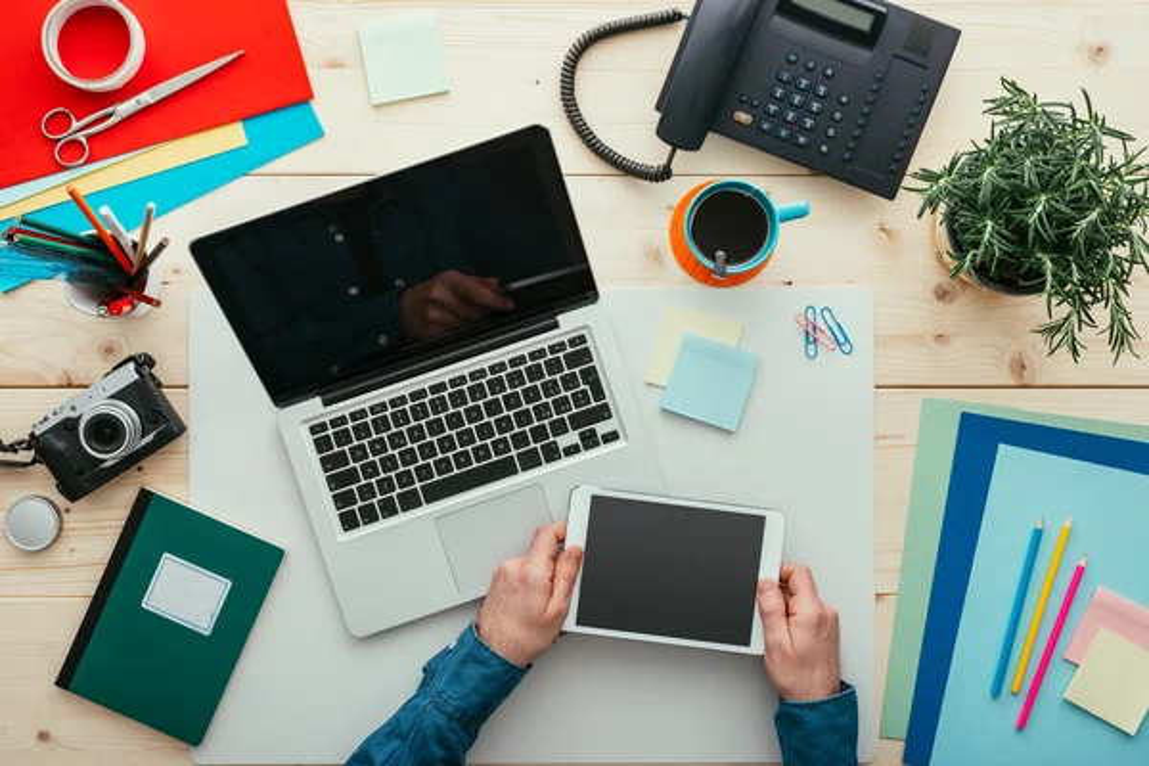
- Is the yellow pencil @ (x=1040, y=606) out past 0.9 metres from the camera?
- yes
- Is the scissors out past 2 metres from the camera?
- no
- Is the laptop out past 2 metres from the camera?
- no
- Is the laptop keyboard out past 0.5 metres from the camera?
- yes
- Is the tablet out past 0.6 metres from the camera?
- yes
